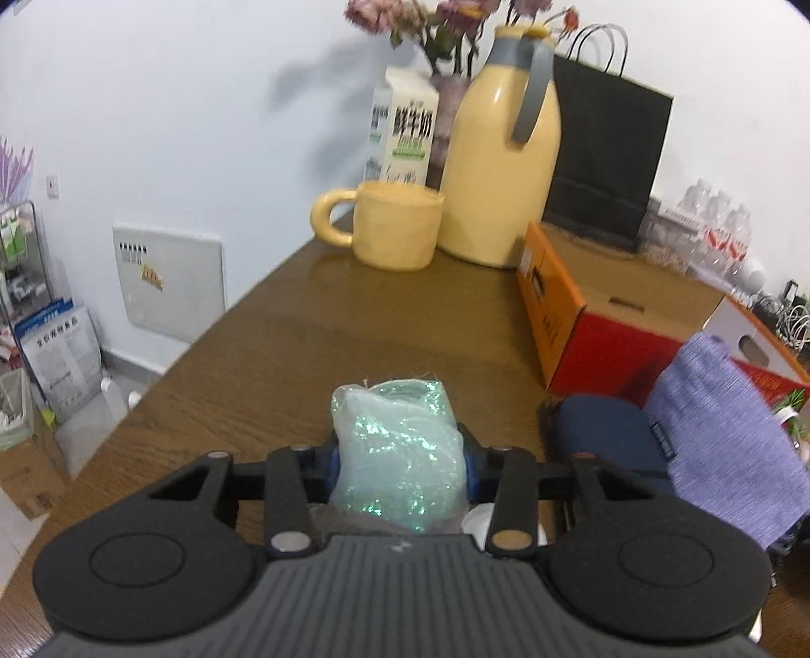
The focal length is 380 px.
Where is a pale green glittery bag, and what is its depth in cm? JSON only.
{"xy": [395, 430], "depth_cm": 11.7}
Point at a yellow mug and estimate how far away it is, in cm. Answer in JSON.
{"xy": [395, 228], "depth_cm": 37.3}
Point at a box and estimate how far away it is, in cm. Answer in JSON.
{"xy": [557, 299], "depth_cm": 26.9}
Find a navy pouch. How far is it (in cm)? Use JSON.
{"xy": [603, 436], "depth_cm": 18.7}
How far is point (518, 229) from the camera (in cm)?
42.9
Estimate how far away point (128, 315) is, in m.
0.970
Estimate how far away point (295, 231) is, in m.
0.755
